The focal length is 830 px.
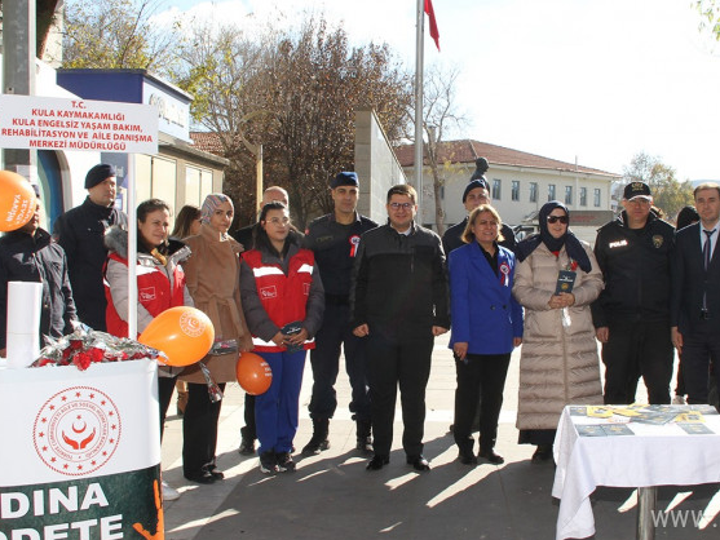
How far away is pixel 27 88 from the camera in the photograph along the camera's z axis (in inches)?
214

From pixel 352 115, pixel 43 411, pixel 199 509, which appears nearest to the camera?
pixel 43 411

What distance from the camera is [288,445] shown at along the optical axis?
6072 mm

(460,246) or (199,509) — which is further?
(460,246)

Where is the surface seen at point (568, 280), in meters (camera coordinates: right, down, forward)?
(1.48, 0.08, 5.84)

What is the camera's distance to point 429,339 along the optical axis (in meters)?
6.07

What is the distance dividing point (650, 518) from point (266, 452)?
312cm

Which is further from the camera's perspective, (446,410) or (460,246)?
(446,410)

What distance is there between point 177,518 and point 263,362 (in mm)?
1151

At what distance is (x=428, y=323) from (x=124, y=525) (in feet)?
9.57

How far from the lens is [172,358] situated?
4.05 metres

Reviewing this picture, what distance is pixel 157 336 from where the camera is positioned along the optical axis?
4013mm

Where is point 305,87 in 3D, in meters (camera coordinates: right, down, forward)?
(-2.12, -7.23, 33.32)

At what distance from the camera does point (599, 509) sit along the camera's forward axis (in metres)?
5.02

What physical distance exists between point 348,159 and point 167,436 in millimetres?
26883

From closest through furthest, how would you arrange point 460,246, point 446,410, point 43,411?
point 43,411 < point 460,246 < point 446,410

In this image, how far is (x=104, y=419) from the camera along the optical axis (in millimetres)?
3572

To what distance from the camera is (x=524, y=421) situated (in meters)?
6.05

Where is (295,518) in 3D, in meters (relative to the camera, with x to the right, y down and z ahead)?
(-0.38, 1.48, 4.99)

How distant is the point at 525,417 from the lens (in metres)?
6.05

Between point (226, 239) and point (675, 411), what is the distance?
328cm

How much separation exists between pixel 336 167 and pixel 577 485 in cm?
3009

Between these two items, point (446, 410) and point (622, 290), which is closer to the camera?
point (622, 290)
